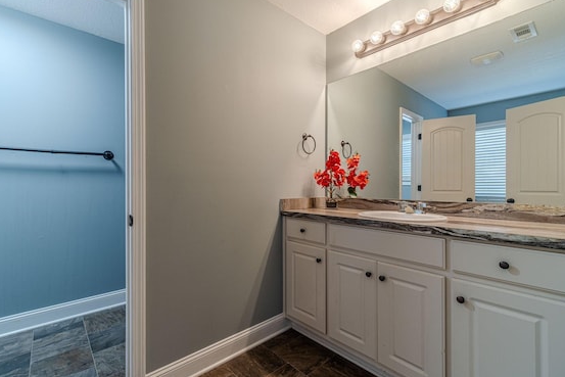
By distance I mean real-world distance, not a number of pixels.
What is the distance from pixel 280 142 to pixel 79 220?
5.84ft

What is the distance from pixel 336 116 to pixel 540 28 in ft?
3.87

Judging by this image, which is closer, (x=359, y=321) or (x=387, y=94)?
(x=359, y=321)

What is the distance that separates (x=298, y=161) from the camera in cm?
196

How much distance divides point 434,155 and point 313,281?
1.13 metres

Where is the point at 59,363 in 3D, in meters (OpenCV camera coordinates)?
(-1.34, 1.05, 1.41)

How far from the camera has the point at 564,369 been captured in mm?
888

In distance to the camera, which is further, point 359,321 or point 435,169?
point 435,169

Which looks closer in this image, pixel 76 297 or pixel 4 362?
pixel 4 362

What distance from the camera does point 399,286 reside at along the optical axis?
1262 millimetres

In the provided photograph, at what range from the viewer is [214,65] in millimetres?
1458

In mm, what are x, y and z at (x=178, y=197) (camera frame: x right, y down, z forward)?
(-570, 50, 1324)

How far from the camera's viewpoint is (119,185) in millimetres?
2214

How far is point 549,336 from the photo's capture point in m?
0.91

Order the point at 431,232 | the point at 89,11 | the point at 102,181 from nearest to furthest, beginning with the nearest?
the point at 431,232
the point at 89,11
the point at 102,181

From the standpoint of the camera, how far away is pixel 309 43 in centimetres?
204

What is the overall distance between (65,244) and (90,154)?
75 cm

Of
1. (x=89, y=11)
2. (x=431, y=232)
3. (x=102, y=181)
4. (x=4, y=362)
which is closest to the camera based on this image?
(x=431, y=232)

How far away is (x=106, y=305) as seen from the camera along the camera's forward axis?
2.12 metres

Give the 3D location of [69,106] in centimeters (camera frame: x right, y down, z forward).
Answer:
(-174, -67, 193)

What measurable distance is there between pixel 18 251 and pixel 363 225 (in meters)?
2.39

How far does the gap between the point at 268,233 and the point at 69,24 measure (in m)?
2.29

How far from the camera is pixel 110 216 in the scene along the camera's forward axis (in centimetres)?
215
